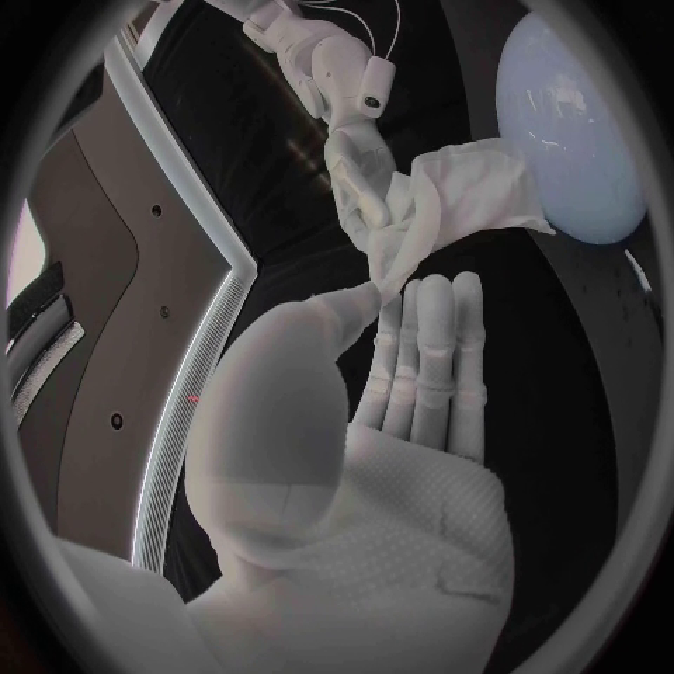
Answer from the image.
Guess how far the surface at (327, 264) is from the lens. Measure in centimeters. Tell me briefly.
The camera sees the surface at (327, 264) at a depth of 109.1 centimeters.
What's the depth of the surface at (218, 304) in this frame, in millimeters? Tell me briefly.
The z-distance from the camera to the surface at (218, 304) is 1212 millimeters.
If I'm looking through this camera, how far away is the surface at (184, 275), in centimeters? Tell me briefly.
The camera sees the surface at (184, 275) at a depth of 98.6 centimeters.
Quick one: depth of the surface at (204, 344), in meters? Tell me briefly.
The z-distance from the camera to the surface at (204, 344) is 1.103 meters.
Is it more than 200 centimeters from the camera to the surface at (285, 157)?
No.
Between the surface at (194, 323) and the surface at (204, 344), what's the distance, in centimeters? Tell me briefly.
The distance of the surface at (194, 323) from the surface at (204, 344) is about 13.3 centimeters.
